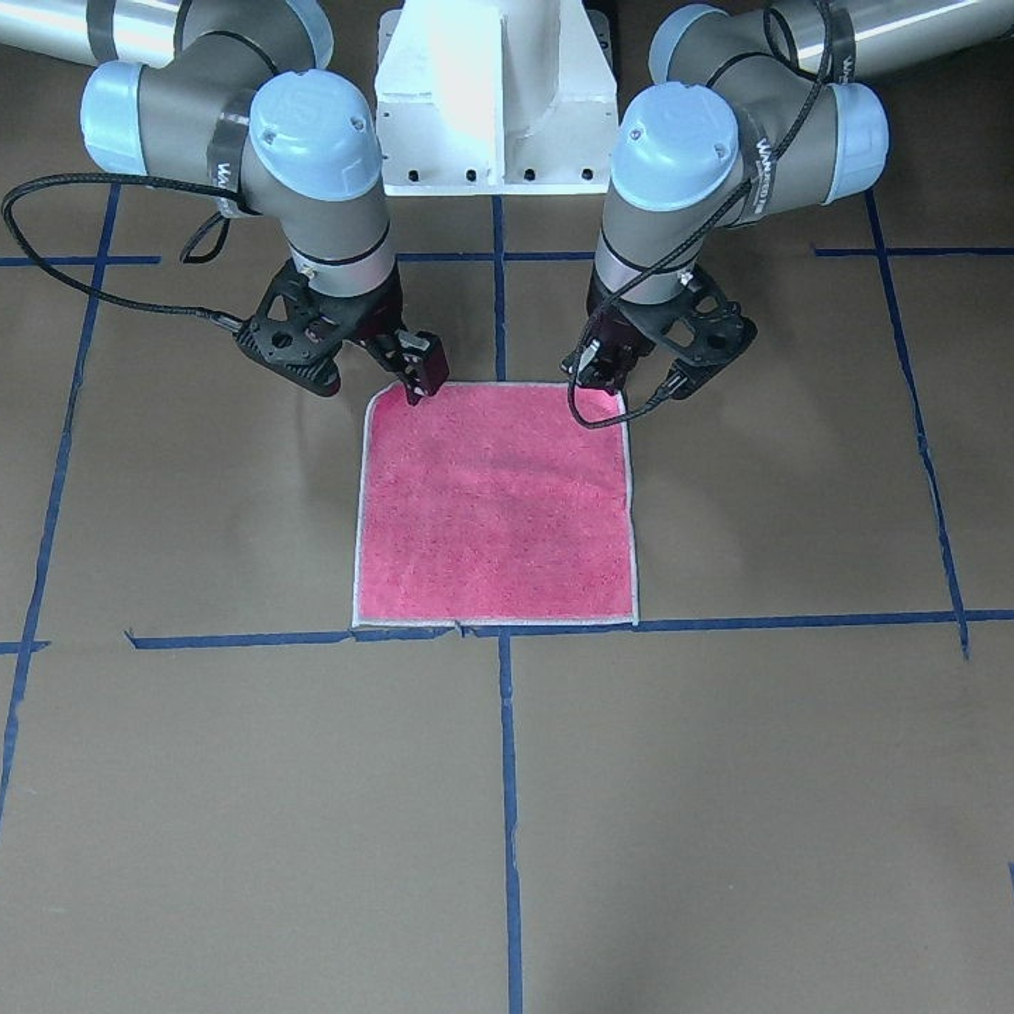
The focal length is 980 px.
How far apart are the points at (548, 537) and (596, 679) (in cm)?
13.4
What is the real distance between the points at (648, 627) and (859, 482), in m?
0.249
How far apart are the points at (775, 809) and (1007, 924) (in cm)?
19.1
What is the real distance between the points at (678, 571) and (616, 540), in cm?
6.2
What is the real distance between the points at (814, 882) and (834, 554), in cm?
28.2
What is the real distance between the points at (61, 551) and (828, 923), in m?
0.706
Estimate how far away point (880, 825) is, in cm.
78.1
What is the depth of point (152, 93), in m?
0.619
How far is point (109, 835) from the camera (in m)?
0.754
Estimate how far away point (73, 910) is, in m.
0.729
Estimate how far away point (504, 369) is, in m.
0.940
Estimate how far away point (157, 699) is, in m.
0.798
